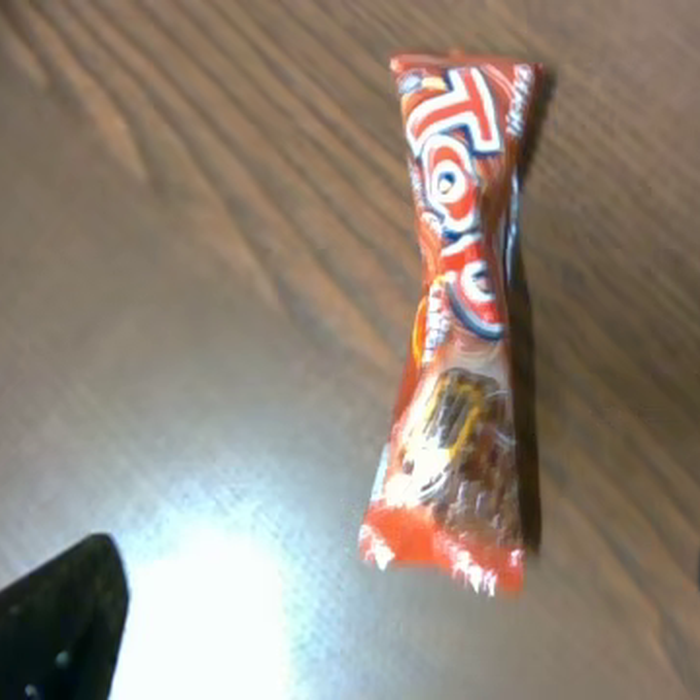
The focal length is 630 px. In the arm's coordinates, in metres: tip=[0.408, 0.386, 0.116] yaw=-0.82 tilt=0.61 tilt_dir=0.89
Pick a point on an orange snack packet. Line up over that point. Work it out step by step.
Orange snack packet: pixel (444, 506)
Going straight down, the gripper lands at: (430, 519)
Error right in the image ≈ 0.005 m
Error up in the image ≈ 0.004 m
Image right, in the arm's axes = (cos(yaw), sin(yaw)) = (cos(-0.82), sin(-0.82)) = (0.682, -0.731)
Image up, in the arm's axes = (-sin(yaw), cos(yaw)) = (0.731, 0.682)
Move = error right × image right + error up × image up = 0.005 × (0.682, -0.731) + 0.004 × (0.731, 0.682) = (0.006, -0.001) m
Goal = tip + move = (0.408, 0.386) + (0.006, -0.001) = (0.414, 0.385) m
Distance to move = √(0.006² + (-0.001)²) = 0.006 m
Lined up to begin with (within 0.02 m)? 0.006 < 0.02, so yes
